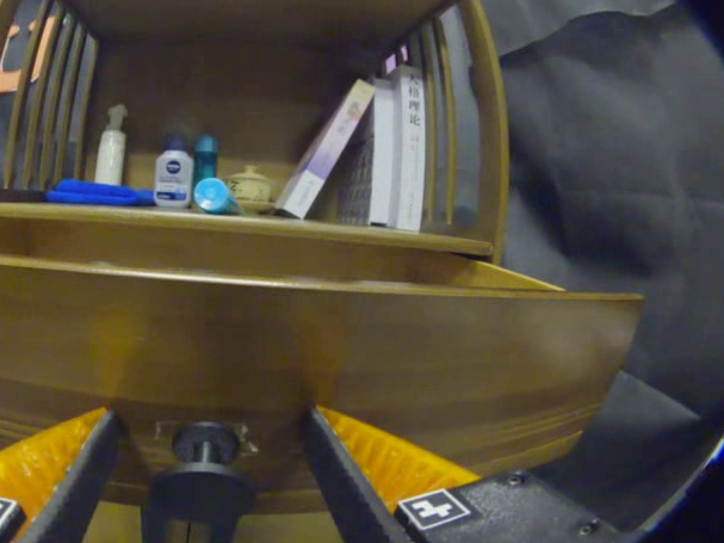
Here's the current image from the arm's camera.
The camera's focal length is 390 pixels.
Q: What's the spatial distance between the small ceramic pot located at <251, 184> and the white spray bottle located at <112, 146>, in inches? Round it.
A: 10in
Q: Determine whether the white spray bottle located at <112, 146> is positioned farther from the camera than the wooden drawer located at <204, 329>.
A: Yes
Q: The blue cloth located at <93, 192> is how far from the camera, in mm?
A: 395mm
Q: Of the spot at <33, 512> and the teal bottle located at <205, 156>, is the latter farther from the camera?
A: Yes
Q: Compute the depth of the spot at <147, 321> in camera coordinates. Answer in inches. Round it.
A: 5in
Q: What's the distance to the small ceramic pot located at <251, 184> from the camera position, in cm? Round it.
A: 54cm
